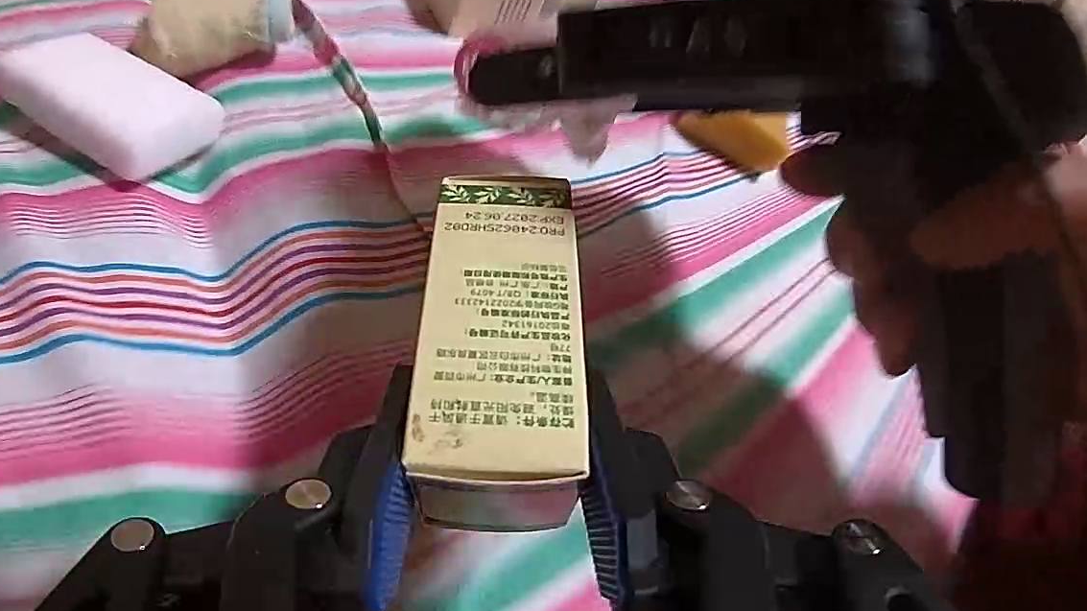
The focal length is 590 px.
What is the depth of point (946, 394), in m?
0.12
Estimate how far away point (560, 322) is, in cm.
11.2
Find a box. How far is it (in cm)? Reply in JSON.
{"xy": [496, 445], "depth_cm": 9.4}
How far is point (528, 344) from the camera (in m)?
0.11
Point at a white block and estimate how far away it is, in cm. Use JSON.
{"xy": [123, 112], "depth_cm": 18.0}
